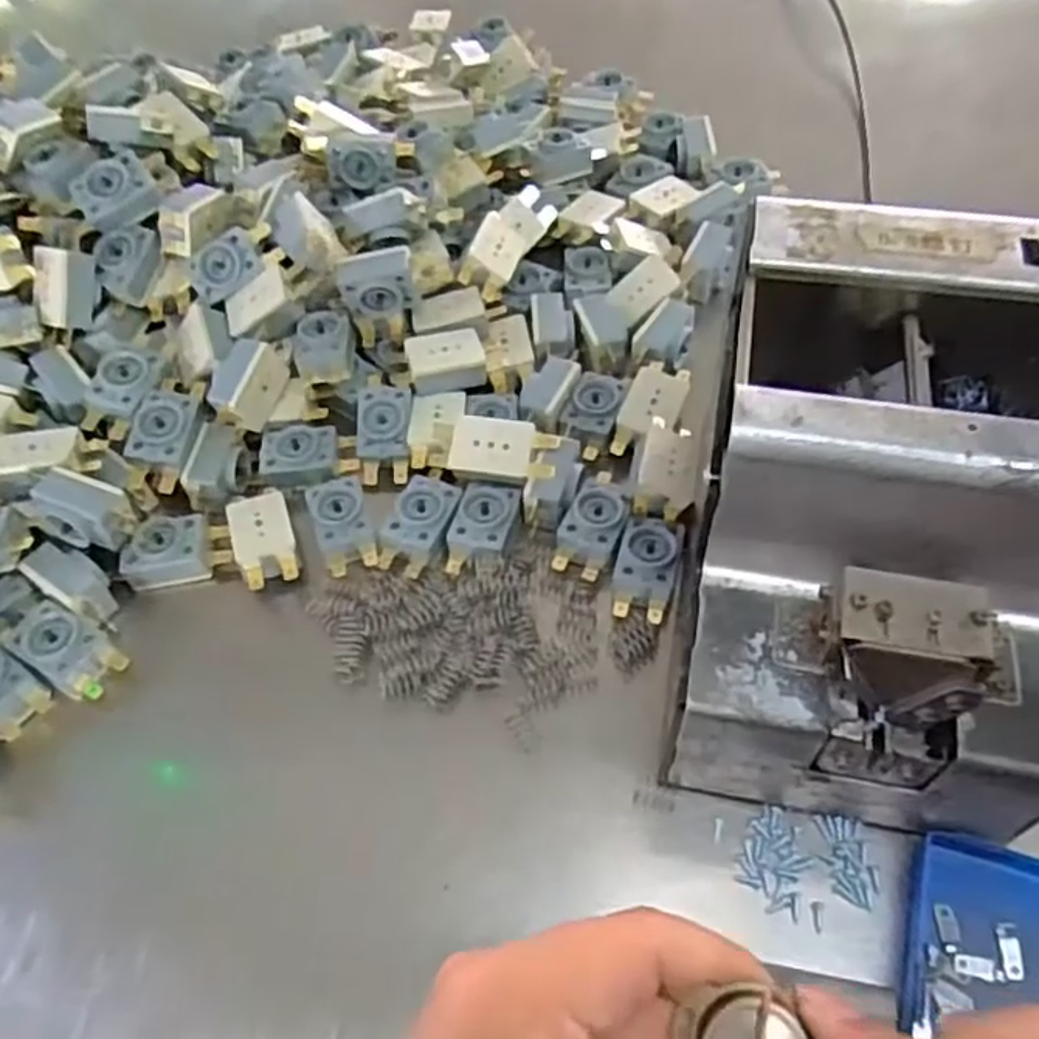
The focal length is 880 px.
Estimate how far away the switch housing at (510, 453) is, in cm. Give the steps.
Edge pixels: (451, 435), (558, 447)
Real size ≈ 5.0 cm
Size in the image = √((558 − 451)² + (447 − 435)²) = 108 px
Depth = focal length × real size / size in the image = 880 × 5.0 / 108 = 40.7 cm
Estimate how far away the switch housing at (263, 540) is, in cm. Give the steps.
Edge pixels: (237, 499), (262, 590)
Real size ≈ 4.3 cm
Size in the image = √((262 − 237)² + (590 − 499)²) = 94 px
Depth = focal length × real size / size in the image = 880 × 4.3 / 94 = 40.3 cm
